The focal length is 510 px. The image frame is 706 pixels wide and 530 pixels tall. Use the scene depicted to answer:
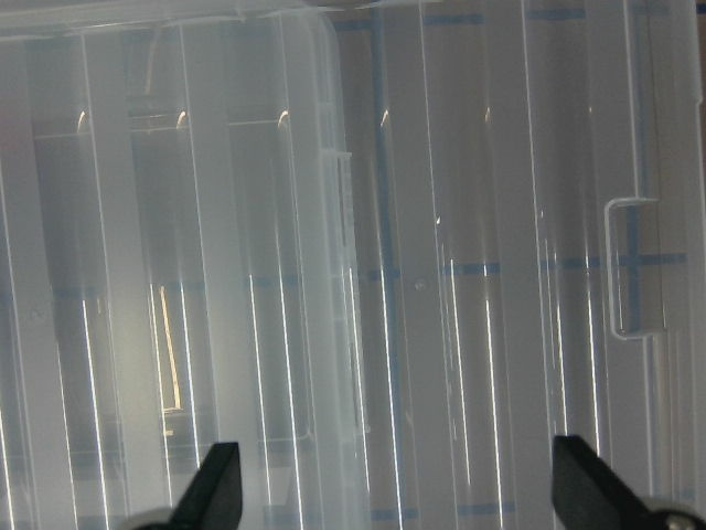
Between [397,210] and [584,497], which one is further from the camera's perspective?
[397,210]

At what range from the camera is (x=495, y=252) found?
50.0 centimetres

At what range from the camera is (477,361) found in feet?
1.654

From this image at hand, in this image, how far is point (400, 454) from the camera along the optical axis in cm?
50.6

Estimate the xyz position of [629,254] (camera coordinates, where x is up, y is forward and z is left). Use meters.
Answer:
(0.010, 0.501, -0.268)

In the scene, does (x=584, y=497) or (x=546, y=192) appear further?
(x=546, y=192)

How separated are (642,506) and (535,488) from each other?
447 millimetres

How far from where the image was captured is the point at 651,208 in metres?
0.500

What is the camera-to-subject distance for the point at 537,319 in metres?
0.503

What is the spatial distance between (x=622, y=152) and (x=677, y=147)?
55mm

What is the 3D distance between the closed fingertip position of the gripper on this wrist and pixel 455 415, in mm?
368

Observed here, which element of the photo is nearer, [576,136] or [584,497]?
[584,497]

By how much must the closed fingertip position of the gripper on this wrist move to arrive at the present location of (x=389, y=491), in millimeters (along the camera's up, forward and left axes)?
(-166, 347, -22)

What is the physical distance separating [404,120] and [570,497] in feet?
1.348

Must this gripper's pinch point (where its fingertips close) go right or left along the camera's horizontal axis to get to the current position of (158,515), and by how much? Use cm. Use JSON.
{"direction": "left", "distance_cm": 16.3}

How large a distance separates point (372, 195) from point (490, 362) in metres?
0.200

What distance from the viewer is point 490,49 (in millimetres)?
491

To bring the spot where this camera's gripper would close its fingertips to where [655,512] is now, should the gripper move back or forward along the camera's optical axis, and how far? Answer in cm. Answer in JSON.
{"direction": "back", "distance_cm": 5.5}

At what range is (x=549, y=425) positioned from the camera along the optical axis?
1.666ft

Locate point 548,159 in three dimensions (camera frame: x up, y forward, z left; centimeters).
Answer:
(10.2, 49.7, -18.7)

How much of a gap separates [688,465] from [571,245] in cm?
25.3

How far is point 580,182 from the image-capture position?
0.498 metres

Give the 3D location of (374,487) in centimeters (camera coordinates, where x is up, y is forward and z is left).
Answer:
(-21.9, 50.6, -1.9)

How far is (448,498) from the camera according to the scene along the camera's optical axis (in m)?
0.509

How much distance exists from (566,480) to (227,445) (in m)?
0.091
